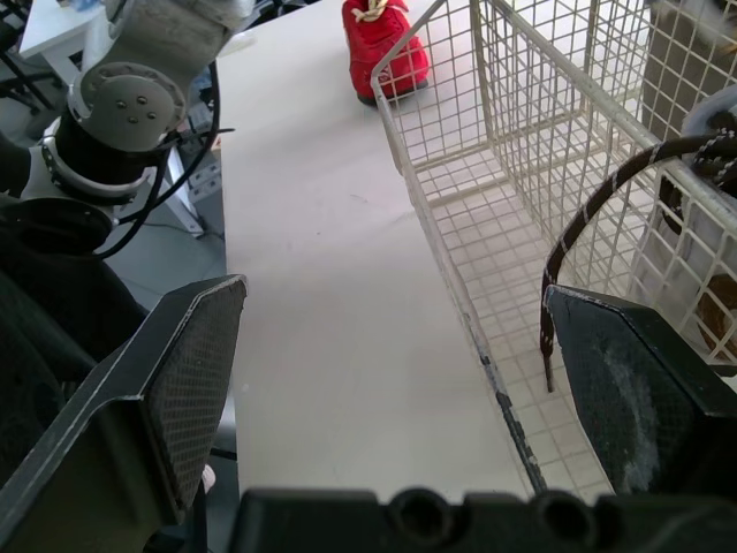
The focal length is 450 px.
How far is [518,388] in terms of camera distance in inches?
9.39

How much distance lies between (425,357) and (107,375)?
21.8 cm

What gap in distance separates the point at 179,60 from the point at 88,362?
0.645 ft

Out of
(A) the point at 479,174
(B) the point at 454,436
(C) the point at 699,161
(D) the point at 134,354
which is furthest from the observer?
(A) the point at 479,174

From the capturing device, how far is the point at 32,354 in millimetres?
249

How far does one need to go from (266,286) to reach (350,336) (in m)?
0.086

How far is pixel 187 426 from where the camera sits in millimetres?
70

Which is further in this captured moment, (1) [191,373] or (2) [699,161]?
(2) [699,161]

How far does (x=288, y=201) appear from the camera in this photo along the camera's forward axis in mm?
387

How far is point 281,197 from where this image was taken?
0.393 meters

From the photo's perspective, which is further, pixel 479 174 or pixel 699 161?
pixel 479 174

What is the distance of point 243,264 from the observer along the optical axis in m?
0.357

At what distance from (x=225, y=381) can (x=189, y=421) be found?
0.018m

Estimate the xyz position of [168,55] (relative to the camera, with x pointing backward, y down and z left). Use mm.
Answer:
(-231, -114, 102)

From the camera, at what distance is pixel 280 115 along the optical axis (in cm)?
46.7

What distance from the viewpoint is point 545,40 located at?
19.9cm

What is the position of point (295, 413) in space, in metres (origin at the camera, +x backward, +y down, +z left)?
(-0.270, 0.082, 0.042)

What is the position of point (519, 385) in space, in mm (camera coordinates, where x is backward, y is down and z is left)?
(-239, 58, -83)

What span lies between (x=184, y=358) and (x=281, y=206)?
32.7 centimetres

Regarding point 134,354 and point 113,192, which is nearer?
point 134,354

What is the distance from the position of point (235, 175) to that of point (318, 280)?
171 mm

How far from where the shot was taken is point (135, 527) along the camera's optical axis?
0.209 feet

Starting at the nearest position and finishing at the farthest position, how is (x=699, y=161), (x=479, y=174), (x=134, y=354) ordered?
(x=134, y=354) → (x=699, y=161) → (x=479, y=174)
